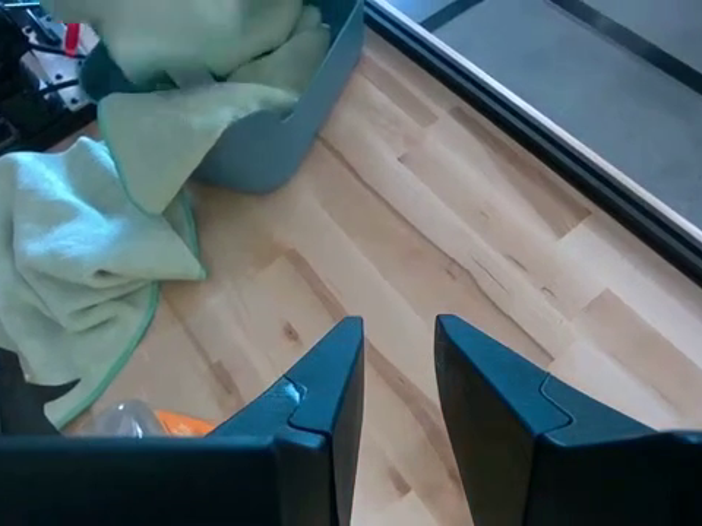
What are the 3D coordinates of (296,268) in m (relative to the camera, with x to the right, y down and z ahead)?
(-0.050, 0.005, 0.438)

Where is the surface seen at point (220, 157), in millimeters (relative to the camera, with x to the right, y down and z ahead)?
(-115, -94, 423)

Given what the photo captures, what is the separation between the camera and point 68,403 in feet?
1.34

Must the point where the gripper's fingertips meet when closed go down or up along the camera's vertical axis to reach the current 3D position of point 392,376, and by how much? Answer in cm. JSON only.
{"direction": "down", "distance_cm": 7.2}

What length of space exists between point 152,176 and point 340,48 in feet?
0.71

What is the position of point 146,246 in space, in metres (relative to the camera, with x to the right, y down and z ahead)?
(-0.176, -0.015, 0.415)

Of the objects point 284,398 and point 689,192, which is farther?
point 689,192

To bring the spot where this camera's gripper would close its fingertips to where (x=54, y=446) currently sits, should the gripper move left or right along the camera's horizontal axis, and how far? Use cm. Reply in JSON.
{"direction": "left", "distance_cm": 3.4}

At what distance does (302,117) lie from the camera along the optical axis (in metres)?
0.43

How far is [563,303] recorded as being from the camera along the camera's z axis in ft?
1.25

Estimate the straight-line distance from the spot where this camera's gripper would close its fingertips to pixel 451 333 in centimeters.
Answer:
1.8

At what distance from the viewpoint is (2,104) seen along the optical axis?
19.73 inches

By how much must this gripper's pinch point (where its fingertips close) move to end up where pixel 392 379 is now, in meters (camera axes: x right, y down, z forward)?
(0.020, 0.074, 0.270)

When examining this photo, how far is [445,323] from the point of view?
101mm

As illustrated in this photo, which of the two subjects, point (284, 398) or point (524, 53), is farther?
point (524, 53)

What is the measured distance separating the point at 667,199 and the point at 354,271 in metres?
1.20

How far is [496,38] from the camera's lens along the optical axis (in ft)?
5.22

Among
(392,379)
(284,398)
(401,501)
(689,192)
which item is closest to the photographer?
(284,398)

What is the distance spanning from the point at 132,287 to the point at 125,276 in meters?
0.02

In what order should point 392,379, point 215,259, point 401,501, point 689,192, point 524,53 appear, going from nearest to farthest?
point 401,501 < point 392,379 < point 215,259 < point 689,192 < point 524,53

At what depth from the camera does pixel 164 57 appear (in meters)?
0.38

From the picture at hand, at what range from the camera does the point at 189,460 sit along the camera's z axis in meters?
0.03

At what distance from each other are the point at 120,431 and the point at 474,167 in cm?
35.9

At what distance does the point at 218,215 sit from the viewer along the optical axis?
1.570ft

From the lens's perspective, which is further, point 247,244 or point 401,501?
point 247,244

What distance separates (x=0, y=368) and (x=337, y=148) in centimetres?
36.4

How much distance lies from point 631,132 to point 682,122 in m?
0.15
